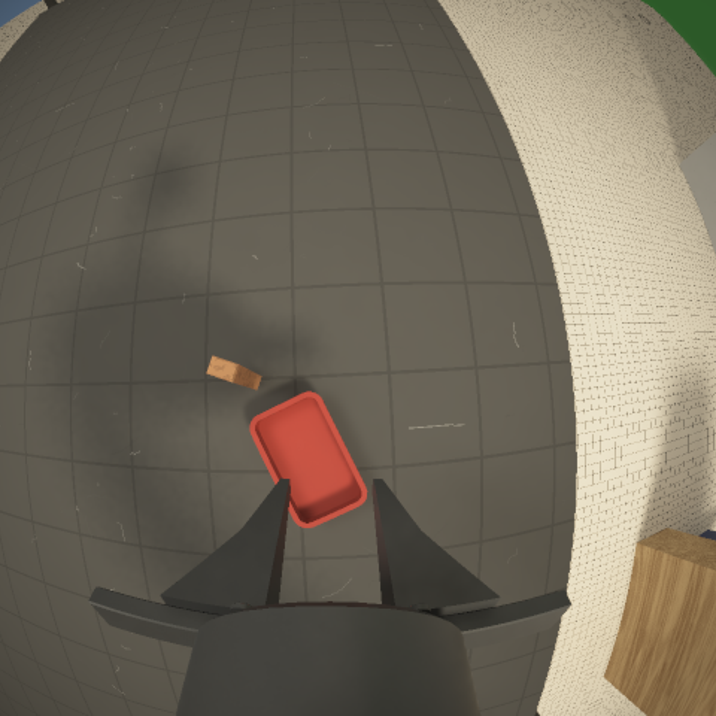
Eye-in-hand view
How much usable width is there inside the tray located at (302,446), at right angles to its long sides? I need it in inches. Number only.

1.6

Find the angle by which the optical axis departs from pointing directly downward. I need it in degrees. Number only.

10

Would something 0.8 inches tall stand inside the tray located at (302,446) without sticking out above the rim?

no

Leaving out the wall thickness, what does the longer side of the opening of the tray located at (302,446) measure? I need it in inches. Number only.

2.6

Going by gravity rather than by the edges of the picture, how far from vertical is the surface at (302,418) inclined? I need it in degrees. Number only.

90

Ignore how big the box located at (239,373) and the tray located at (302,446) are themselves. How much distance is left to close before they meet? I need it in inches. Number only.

0.6

